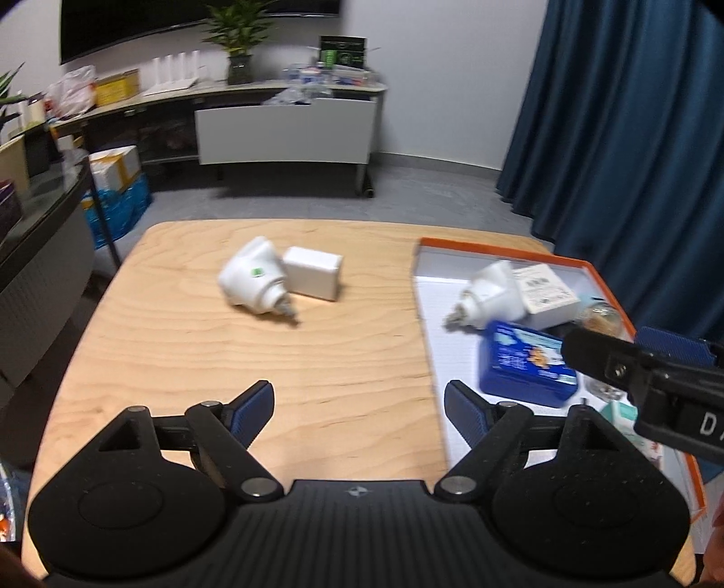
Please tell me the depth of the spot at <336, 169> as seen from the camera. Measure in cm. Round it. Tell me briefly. The camera is 150 cm from the spot at <336, 169>.
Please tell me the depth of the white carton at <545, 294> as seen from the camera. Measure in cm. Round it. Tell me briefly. The camera is 30 cm from the white carton at <545, 294>.
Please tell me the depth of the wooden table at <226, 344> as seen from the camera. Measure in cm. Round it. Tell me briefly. The camera is 27 cm from the wooden table at <226, 344>.
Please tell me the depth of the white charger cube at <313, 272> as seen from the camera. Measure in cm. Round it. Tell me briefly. The camera is 30 cm from the white charger cube at <313, 272>.
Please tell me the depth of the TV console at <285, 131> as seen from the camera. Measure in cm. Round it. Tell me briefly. The camera is 100 cm from the TV console at <285, 131>.
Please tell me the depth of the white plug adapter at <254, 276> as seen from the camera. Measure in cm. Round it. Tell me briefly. The camera is 28 cm from the white plug adapter at <254, 276>.
